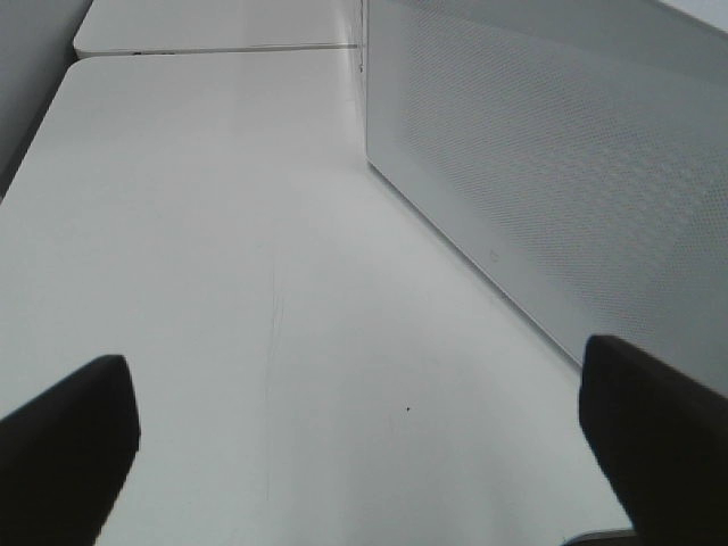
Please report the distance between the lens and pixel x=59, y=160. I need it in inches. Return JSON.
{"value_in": 22.2}
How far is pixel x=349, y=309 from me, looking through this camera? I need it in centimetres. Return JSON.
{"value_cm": 44.1}
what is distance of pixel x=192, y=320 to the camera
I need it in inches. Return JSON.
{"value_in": 17.2}
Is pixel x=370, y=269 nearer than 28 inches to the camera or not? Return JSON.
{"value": true}
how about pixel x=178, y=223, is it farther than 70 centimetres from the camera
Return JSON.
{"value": false}
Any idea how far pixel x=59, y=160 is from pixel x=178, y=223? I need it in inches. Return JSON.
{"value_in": 6.3}
